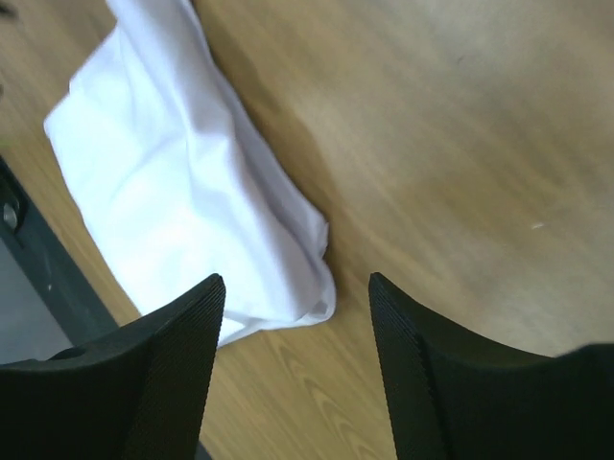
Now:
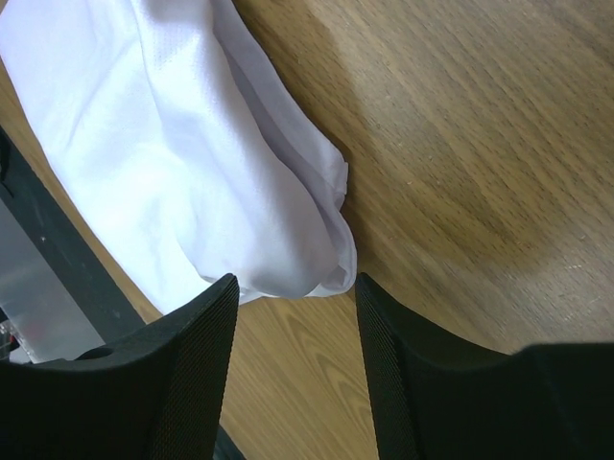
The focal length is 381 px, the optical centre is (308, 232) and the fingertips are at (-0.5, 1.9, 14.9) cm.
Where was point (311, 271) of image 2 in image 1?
[301, 303]
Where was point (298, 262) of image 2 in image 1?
[292, 296]
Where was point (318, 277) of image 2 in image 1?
[306, 308]
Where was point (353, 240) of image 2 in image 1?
[333, 280]
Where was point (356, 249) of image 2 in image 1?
[335, 287]
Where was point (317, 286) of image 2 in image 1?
[304, 315]
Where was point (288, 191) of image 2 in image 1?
[285, 244]
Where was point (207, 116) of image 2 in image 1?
[231, 194]
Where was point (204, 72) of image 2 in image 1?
[230, 165]
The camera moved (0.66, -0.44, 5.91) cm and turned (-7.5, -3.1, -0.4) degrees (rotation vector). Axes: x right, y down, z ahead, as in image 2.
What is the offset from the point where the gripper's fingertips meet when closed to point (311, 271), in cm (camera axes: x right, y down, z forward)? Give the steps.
In image 1: (301, 303)
Lens distortion: small
Without the rotation = (301, 303) rotated by (7.5, 3.1, 0.4) degrees = (321, 252)
Shift in y = 252 - 271 = -19 px
Pixels from centre = 252 - 232 = 20 px
Depth = (focal length × move down - pixels from centre × move ahead) / shift = (381 × (-0.44) - 20 × 5.91) / (-19) = (-167.64 - 118.2) / (-19) = -285.84 / (-19) = 15.0 cm
Right of the camera = (x - centre x) × depth / focal length = (311 - 308) × 15.0 / 381 = 0.1 cm
Down from the camera = (y - centre y) × depth / focal length = (271 - 232) × 15.0 / 381 = 1.5 cm
Offset = (right, down, depth) - fingertips = (0.1, 1.5, 15.0) - (-0.5, 1.9, 14.9) = (0.6, -0.4, 0.1) cm
Would the fingertips close on that exact spot? yes
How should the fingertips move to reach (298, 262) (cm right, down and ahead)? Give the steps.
In image 1: (292, 296)
Lens distortion: small
Without the rotation = (292, 296) rotated by (7.5, 3.1, 0.4) degrees = (312, 245)
Shift in y = 245 - 262 = -17 px
Pixels from centre = 245 - 232 = 13 px
Depth = (focal length × move down - pixels from centre × move ahead) / shift = (381 × (-0.44) - 13 × 5.91) / (-17) = (-167.64 - 76.83) / (-17) = -244.47 / (-17) = 14.4 cm
Right of the camera = (x - centre x) × depth / focal length = (298 - 308) × 14.4 / 381 = -0.4 cm
Down from the camera = (y - centre y) × depth / focal length = (262 - 232) × 14.4 / 381 = 1.1 cm
Offset = (right, down, depth) - fingertips = (-0.4, 1.1, 14.4) - (-0.5, 1.9, 14.9) = (0.1, -0.8, -0.5) cm
Would the fingertips close on that exact spot? yes
